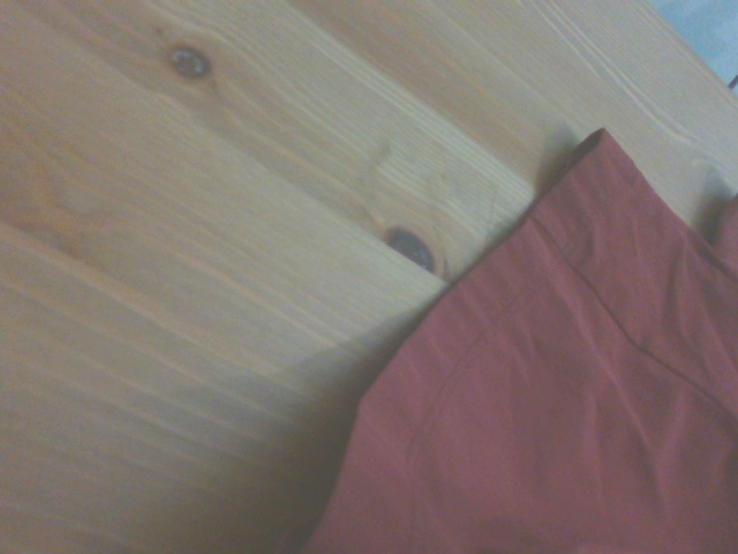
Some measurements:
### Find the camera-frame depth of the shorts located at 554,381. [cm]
22.8

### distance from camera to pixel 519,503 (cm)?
20.1

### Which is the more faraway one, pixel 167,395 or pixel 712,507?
pixel 712,507

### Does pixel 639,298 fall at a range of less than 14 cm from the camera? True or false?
False

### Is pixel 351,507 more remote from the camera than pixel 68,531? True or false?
True

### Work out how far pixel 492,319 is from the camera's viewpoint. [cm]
22.0

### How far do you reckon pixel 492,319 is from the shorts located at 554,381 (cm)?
3.1

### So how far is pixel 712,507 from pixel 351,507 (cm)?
16.5

